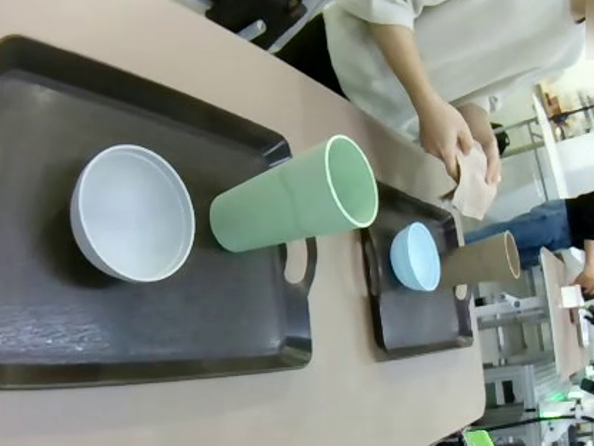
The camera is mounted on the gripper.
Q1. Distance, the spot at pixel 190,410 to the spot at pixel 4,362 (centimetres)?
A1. About 22 centimetres

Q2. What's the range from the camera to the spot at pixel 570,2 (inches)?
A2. About 34 inches

